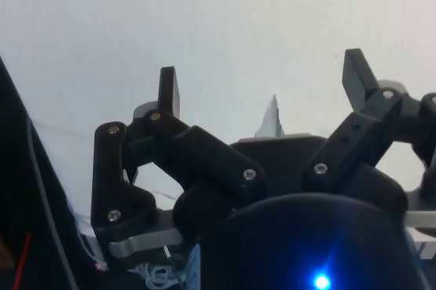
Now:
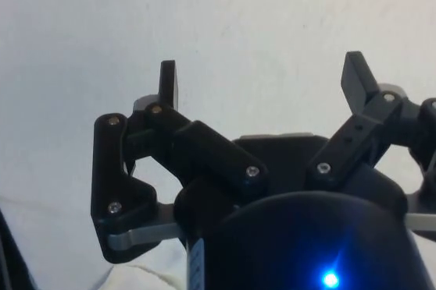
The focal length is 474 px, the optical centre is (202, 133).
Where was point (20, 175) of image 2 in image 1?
[53, 101]
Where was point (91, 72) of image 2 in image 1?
[106, 3]
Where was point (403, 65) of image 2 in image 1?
out of view
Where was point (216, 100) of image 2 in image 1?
[217, 28]
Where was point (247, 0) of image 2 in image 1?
out of view
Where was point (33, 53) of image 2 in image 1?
out of view
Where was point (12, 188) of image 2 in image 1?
[47, 113]
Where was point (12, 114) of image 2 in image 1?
[43, 42]
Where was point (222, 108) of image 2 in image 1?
[224, 36]
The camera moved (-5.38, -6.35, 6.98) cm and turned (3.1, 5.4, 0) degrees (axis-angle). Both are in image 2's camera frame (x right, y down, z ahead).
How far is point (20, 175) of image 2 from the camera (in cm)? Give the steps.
In image 1: (53, 101)
Lens distortion: small
Without the rotation = (53, 101) rotated by (-3.1, -5.4, 0) degrees = (3, 126)
Disparity in y = 126 - 175 = -49 px
Pixels from centre = 126 - 133 = -7 px
Depth = (focal length * move down - pixels from centre * move ahead) / disparity = (474 * (-6.35) - (-7) * 6.98) / (-49) = (-3009.9 - (-48.86)) / (-49) = -2961.04 / (-49) = 60.4 cm
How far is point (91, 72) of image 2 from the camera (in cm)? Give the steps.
In image 1: (106, 3)
Lens distortion: small
Without the rotation = (106, 3) rotated by (-3.1, -5.4, 0) degrees = (60, 27)
Disparity in y = 27 - 72 = -45 px
Pixels from centre = 27 - 133 = -106 px
Depth = (focal length * move down - pixels from centre * move ahead) / disparity = (474 * (-6.35) - (-106) * 6.98) / (-45) = (-3009.9 - (-739.88)) / (-45) = -2270.02 / (-45) = 50.4 cm
